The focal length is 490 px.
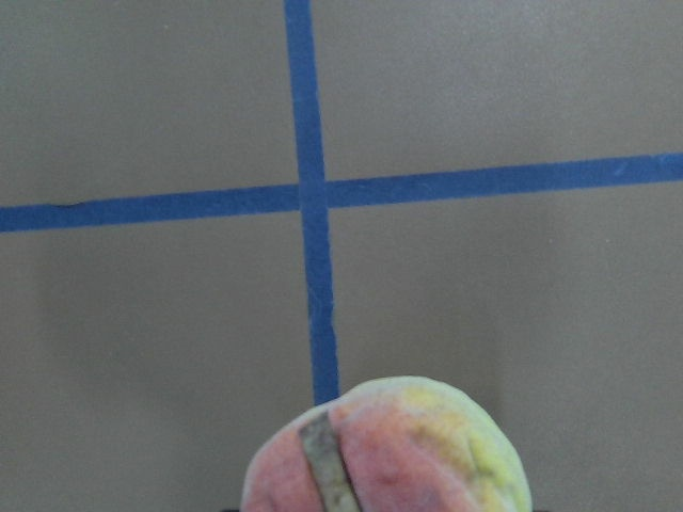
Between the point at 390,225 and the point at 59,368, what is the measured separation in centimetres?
13.9

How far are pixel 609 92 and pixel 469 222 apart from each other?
0.068 m

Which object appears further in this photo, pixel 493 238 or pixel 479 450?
pixel 493 238

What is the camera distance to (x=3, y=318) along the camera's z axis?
192 millimetres

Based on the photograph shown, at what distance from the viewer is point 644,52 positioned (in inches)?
6.84

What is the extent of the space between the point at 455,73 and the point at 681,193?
0.090 meters

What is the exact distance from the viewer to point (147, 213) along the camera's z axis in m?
0.188

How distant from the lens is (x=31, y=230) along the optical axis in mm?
191

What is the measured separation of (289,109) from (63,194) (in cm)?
9.4

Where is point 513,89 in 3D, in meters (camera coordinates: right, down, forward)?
(0.062, -0.060, 0.177)

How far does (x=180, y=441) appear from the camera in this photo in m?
0.186

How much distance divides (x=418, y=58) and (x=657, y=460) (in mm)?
166

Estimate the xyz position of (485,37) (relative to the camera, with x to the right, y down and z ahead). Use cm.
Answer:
(5.2, -7.8, 17.8)

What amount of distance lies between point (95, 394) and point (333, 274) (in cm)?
10.3

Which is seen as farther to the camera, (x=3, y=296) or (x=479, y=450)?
(x=3, y=296)

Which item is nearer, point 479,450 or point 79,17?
point 479,450

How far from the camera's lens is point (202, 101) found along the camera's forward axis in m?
0.186

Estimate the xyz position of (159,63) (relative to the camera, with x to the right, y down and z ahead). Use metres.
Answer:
(-0.069, -0.073, 0.188)

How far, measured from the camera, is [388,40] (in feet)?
0.593

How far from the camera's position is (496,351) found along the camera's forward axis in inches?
6.97

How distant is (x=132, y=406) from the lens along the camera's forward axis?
7.40 inches
